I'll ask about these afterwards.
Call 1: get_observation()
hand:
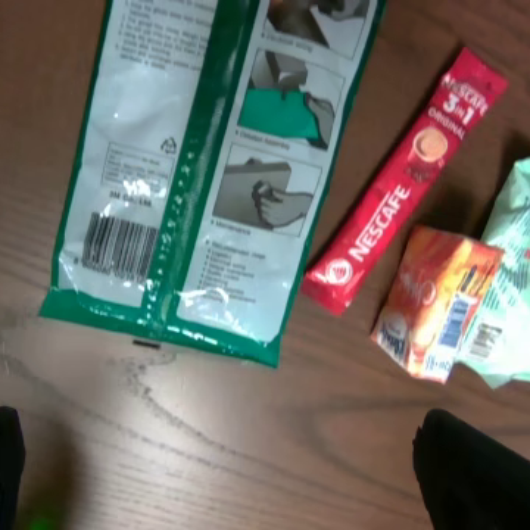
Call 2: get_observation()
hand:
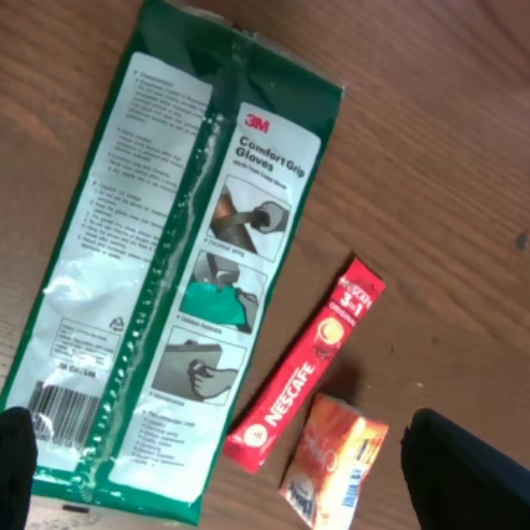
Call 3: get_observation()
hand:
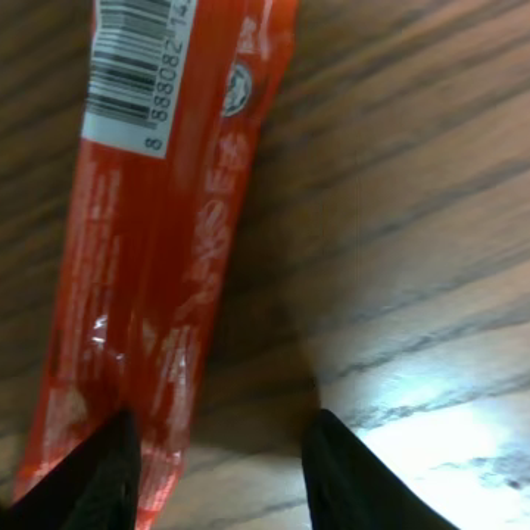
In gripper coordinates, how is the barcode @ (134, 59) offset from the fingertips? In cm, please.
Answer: 1.3 centimetres to the left, 6.8 centimetres up and 1.8 centimetres forward
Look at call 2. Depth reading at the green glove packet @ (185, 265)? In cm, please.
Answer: 28.2 centimetres
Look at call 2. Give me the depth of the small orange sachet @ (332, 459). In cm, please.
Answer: 28.4 centimetres
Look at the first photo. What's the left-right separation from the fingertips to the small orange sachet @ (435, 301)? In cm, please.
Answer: 10.8 centimetres to the right
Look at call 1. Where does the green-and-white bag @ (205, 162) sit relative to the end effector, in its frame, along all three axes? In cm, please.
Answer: 0.5 centimetres to the left, 1.1 centimetres up and 17.3 centimetres forward
